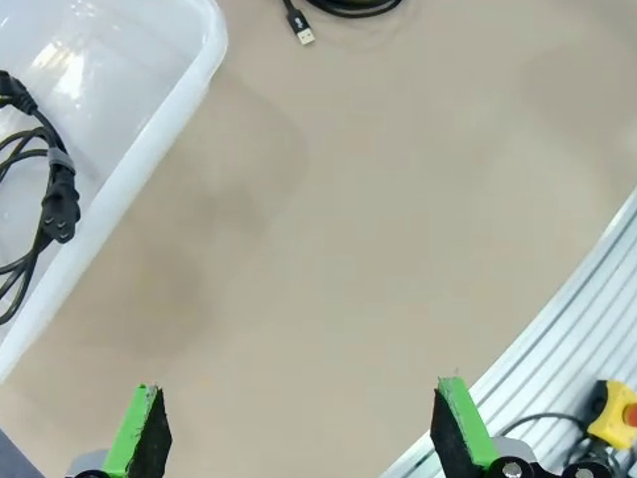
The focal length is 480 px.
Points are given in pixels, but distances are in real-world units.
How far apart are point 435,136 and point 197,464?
36.6 cm

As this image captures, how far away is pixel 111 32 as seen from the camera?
37.8cm

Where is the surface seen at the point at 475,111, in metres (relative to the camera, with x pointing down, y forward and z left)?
(-0.122, 0.429, -0.149)

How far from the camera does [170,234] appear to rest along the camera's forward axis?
15.37 inches

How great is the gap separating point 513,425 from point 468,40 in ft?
1.588

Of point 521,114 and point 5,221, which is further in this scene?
point 521,114

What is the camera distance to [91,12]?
37.0cm

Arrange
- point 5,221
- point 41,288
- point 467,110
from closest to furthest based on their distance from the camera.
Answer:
point 41,288, point 5,221, point 467,110

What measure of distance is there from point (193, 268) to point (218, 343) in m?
0.067

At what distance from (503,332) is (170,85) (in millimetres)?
375

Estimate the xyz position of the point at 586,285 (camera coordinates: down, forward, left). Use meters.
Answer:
(0.061, 0.601, -0.379)

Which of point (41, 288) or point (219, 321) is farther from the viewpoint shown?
point (219, 321)

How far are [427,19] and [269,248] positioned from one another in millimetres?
270

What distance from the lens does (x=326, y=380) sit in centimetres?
40.1

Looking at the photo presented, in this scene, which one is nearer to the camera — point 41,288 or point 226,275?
point 41,288

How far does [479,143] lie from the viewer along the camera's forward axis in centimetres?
42.8

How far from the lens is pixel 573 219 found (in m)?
0.438

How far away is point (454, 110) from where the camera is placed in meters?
0.426

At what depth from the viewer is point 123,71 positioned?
1.251ft

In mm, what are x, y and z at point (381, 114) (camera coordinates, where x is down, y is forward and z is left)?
(-112, 417, -57)

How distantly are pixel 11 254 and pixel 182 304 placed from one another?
0.165 meters

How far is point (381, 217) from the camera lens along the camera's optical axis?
413mm

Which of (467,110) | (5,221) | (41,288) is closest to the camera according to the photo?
(41,288)
